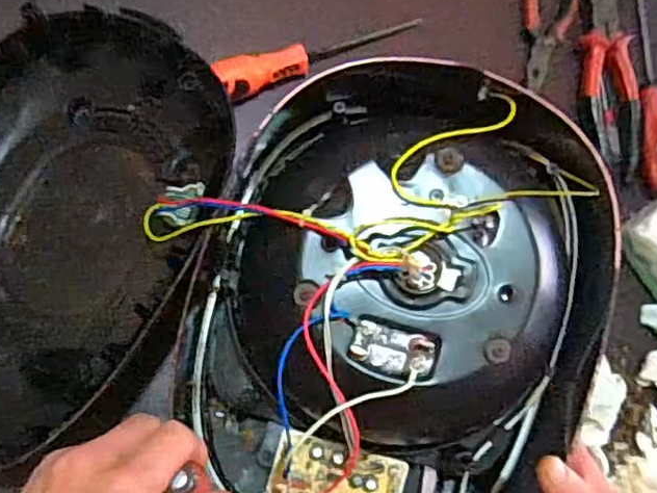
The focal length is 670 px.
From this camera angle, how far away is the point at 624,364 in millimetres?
621

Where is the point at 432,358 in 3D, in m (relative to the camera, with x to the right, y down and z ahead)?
(0.063, 0.068, 0.400)

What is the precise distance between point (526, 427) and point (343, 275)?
0.221 meters

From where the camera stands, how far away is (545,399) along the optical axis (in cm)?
50.4

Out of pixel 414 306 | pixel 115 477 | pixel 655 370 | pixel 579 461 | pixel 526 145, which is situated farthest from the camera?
pixel 655 370

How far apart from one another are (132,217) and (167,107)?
0.293 feet

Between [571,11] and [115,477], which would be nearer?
[115,477]

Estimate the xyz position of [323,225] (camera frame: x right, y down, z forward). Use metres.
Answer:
(-0.003, -0.011, 0.403)

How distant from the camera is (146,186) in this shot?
0.521m

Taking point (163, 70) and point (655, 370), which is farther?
point (655, 370)

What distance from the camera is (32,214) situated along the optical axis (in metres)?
0.538

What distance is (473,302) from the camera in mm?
404

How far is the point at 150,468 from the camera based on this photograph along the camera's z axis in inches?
12.30

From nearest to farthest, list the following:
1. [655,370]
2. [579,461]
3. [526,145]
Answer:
1. [579,461]
2. [526,145]
3. [655,370]

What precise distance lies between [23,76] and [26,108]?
2.5 centimetres

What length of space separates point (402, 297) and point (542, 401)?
0.181 meters

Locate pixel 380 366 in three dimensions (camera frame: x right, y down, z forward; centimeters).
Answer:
(3.2, 7.5, 40.5)

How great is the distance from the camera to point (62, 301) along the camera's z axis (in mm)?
504

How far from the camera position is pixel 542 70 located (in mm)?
660

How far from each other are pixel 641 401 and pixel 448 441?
241mm

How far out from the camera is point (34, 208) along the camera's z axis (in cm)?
53.8

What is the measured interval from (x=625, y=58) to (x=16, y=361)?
0.600 meters

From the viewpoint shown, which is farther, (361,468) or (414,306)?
(361,468)
